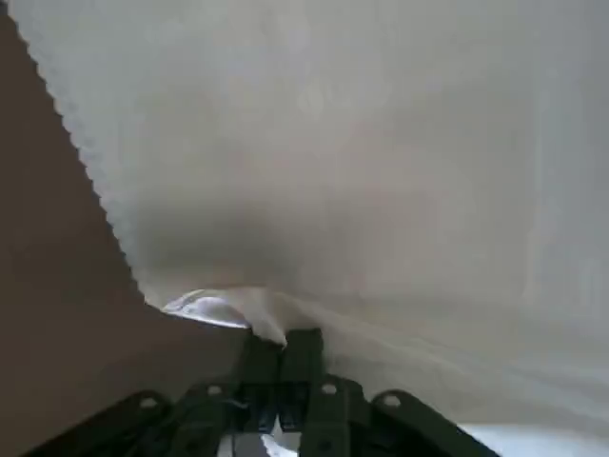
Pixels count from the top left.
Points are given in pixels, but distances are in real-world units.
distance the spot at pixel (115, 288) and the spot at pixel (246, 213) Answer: 0.063 m
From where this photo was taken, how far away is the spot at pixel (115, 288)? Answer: 0.153 m
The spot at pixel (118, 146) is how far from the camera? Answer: 0.142 m
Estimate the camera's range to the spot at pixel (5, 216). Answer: 0.140 m
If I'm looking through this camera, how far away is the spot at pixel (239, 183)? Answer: 0.153 m
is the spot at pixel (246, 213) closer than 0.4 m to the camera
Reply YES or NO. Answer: YES
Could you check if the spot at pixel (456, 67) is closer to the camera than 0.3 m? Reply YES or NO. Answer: YES
